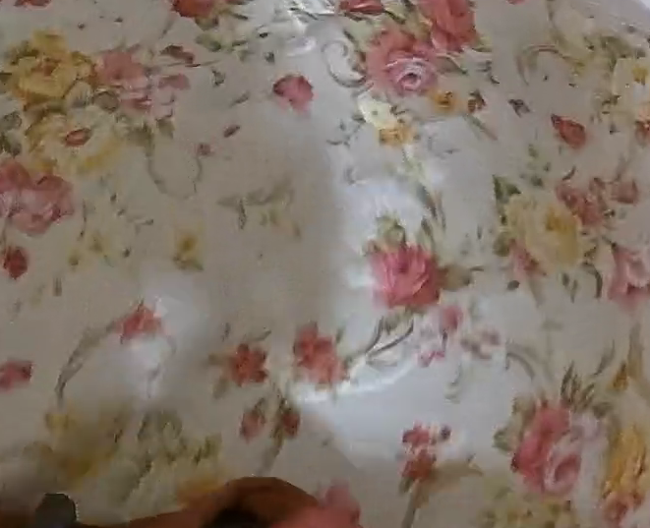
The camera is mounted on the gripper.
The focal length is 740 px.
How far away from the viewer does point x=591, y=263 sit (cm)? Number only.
23
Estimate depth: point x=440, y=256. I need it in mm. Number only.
214
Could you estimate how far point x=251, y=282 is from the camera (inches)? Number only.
8
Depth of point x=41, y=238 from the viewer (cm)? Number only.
18
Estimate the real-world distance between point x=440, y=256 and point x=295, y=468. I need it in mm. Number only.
77
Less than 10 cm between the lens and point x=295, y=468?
no
